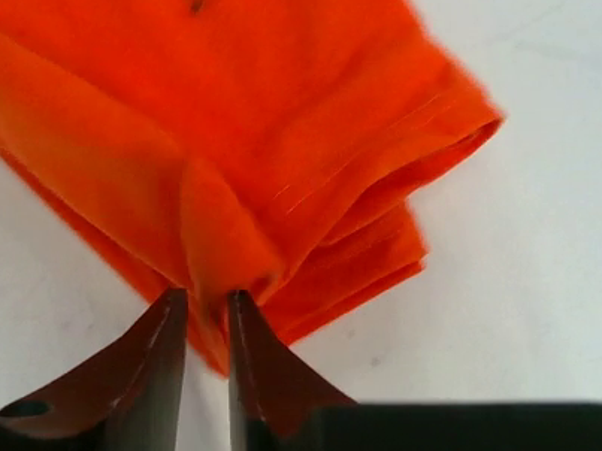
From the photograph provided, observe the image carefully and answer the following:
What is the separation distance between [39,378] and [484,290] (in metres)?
0.187

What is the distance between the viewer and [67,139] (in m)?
0.167

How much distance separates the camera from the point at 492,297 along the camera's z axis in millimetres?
264

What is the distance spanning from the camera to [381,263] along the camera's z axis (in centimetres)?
20.4

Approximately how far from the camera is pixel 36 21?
0.596 feet

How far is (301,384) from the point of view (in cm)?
8.6

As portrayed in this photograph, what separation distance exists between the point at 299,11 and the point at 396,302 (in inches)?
4.82

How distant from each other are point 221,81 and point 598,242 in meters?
0.194

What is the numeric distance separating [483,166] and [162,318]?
0.650 feet

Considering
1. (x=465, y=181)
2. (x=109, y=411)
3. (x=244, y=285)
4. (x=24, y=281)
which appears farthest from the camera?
(x=465, y=181)

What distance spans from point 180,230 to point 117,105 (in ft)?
0.142

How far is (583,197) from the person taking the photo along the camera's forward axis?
28.7cm

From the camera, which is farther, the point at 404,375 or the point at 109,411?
the point at 404,375

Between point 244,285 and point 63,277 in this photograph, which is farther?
point 63,277

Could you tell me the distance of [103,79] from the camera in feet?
0.608

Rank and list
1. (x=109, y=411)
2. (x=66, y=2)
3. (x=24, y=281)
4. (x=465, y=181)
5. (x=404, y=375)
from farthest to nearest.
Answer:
(x=465, y=181), (x=404, y=375), (x=24, y=281), (x=66, y=2), (x=109, y=411)

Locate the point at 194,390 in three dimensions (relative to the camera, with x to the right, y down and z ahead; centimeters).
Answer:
(-4.1, 6.3, 21.9)

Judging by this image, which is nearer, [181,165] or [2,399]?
[181,165]

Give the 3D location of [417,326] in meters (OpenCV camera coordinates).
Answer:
(0.048, 0.042, 0.251)

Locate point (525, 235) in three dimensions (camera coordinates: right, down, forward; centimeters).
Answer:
(9.9, 0.5, 27.5)

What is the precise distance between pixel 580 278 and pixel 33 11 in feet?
0.825

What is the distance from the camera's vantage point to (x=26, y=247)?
21.0 cm

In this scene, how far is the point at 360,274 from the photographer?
20.4cm
